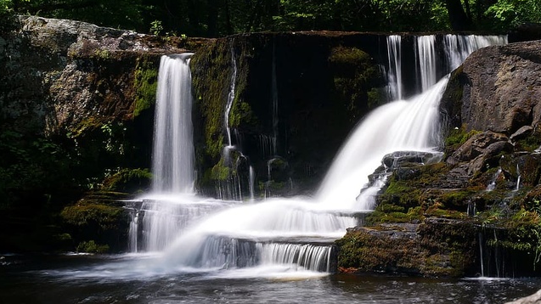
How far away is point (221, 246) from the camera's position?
11.7 metres

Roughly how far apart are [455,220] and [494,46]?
568 centimetres

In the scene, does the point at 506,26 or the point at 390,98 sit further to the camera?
the point at 506,26

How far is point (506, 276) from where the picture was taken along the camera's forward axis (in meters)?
9.72

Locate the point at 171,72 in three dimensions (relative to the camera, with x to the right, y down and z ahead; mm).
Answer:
(-2551, -2039, 17347)

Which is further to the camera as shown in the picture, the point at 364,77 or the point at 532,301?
the point at 364,77

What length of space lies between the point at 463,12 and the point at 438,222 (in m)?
13.1

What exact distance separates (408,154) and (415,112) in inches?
87.7

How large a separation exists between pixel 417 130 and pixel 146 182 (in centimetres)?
681

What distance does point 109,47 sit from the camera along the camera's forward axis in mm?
18111

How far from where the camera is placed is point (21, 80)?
17802mm

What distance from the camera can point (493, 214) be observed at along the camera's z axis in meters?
10.2

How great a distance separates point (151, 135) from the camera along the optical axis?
17.5m

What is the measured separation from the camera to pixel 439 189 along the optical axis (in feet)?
37.3

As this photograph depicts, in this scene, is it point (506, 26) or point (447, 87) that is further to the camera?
point (506, 26)

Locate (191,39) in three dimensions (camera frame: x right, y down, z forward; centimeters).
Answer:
(-224, -320, 1919)

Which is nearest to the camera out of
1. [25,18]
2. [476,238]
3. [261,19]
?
[476,238]

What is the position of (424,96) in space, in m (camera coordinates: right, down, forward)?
(3.61, -1.31, 15.81)

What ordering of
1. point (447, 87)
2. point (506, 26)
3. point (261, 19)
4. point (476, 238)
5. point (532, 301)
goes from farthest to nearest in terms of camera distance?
point (261, 19) > point (506, 26) > point (447, 87) > point (476, 238) > point (532, 301)

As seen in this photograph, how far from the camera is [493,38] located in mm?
16967

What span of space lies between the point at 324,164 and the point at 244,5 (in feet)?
45.9

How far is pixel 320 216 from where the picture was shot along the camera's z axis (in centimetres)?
1228

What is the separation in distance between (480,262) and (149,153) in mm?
9920
